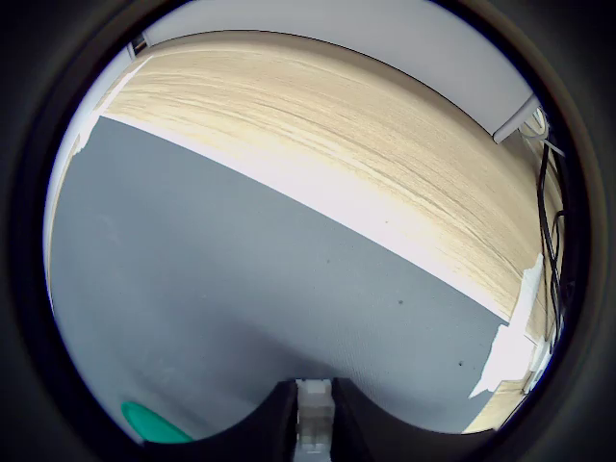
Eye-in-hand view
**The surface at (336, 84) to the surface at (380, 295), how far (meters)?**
They're about 0.095 m apart.

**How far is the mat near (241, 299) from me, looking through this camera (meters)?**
About 0.092 m.

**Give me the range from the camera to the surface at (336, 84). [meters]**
It's roughly 0.107 m from the lens.

